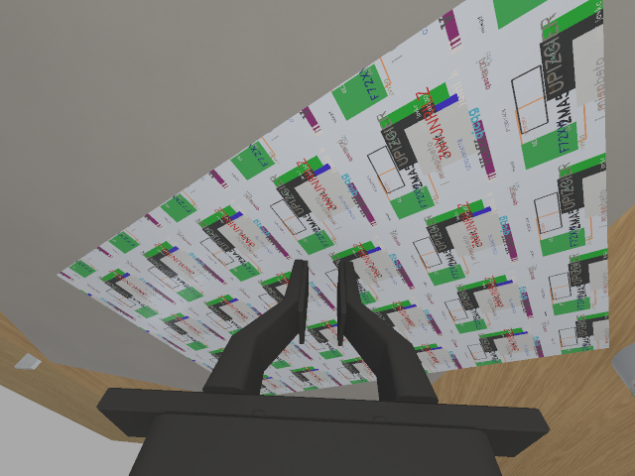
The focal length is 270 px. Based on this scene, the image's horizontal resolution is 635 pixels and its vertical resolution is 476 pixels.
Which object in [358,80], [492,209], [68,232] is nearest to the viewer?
[358,80]

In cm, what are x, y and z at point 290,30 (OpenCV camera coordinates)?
(-0.9, -6.6, 8.7)

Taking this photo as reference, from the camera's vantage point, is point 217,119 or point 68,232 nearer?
point 217,119

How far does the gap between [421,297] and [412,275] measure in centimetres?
1.9

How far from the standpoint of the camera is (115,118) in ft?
0.368

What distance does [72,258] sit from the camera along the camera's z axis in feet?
0.574

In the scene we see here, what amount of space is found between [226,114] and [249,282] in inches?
3.87

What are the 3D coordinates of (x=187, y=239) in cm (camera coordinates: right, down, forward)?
(-7.3, 0.1, 15.1)

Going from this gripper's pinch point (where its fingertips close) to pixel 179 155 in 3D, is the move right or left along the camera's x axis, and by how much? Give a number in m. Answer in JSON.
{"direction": "left", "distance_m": 0.064}

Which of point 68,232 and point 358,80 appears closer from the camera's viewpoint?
point 358,80

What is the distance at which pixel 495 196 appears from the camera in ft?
0.373

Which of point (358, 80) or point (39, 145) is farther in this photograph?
point (39, 145)

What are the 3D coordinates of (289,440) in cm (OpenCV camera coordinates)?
(-0.7, 5.2, 7.0)

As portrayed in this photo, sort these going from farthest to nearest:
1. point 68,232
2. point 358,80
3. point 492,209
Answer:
point 68,232, point 492,209, point 358,80

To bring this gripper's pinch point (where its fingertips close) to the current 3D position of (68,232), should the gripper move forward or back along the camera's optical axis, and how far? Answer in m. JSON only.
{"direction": "forward", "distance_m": 0.024}

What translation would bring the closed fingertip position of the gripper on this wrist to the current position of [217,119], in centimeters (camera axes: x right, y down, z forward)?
(-4.2, -6.7, -2.8)

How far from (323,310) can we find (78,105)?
0.520ft

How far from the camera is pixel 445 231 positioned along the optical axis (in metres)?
0.128

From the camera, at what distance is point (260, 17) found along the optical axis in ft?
0.281

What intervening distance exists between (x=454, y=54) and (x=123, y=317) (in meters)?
0.265

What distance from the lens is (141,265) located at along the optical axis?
171 millimetres

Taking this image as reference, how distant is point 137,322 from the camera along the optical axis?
0.217 m

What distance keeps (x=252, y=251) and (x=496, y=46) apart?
0.131 metres

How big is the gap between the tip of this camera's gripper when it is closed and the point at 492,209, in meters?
0.082

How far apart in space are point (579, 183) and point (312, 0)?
0.388 ft

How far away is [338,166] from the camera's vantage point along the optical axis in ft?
0.372

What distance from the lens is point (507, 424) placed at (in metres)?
0.075
